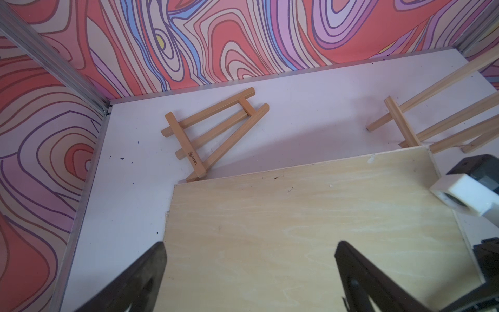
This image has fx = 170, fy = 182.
Are my fingertips within 300 millimeters of the large pale wooden board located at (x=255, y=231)? (yes/no)
Answer:
Yes.
Which way to the small brown easel located at (x=189, y=145) from the tool tip, left or right?
Answer:
left
how far forward must the claw go to be level with the small brown easel located at (x=189, y=145)
(Unit: mm) Leave out the unit.
Answer:
313
